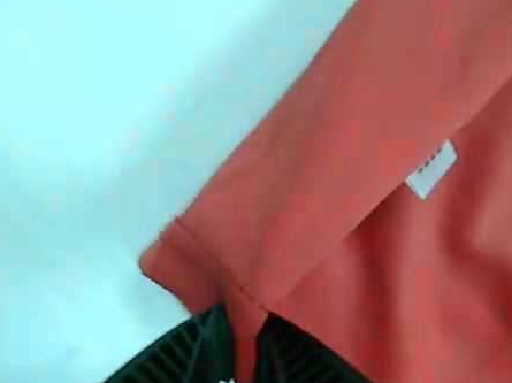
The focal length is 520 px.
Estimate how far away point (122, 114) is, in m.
0.178
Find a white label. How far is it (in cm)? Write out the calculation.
Pixel: (433, 169)
Opposite edges: (413, 190), (453, 150)
Size in the image = sqrt((453 - 413)^2 + (190 - 150)^2) = 57 px
True size ≈ 1.8 cm
Distance from the camera = focal length * true size / size in the image = 520 * 1.8 / 57 = 16.4 cm
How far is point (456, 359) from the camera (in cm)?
18.8
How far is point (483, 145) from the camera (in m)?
0.170
